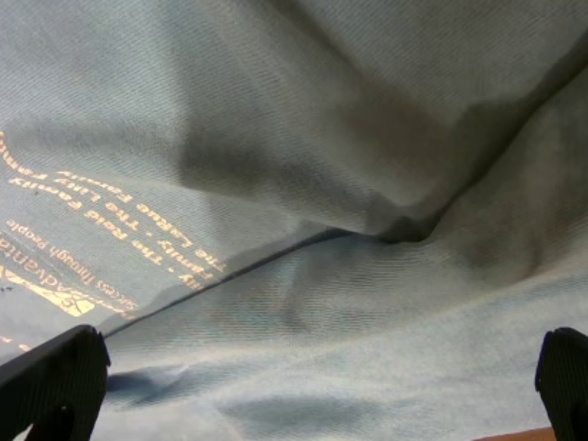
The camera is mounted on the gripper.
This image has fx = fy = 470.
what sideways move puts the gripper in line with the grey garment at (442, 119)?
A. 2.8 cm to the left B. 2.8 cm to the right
B.
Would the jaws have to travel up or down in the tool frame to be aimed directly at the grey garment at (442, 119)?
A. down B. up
B.
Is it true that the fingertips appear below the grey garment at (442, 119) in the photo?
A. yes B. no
A.
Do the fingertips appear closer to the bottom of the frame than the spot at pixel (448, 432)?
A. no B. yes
A.
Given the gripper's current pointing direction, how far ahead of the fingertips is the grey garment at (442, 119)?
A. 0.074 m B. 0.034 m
B.
